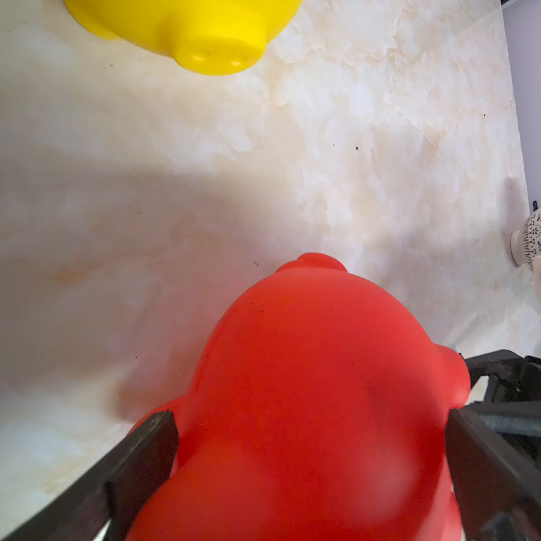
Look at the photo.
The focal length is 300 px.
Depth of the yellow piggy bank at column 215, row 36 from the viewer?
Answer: 0.102 m
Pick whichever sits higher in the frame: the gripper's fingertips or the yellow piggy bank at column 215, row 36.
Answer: the yellow piggy bank at column 215, row 36
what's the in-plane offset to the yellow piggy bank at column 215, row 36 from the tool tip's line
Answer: 0.031 m left / 0.105 m up
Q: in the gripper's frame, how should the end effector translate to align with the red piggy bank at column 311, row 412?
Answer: 0.001 m right / 0.016 m up
